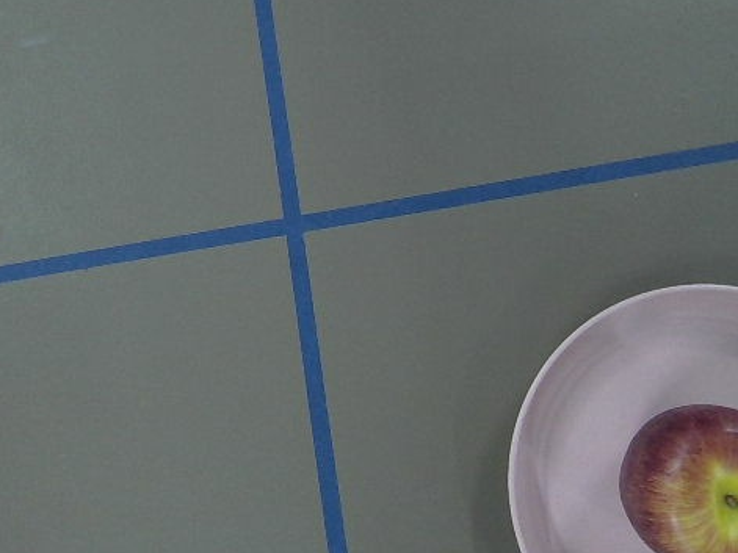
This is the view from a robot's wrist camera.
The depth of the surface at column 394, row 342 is 40.5 cm.
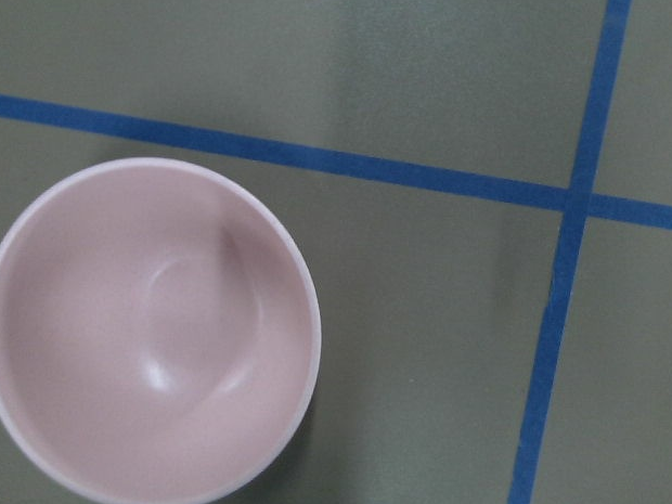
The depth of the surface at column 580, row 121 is 22.0 cm.
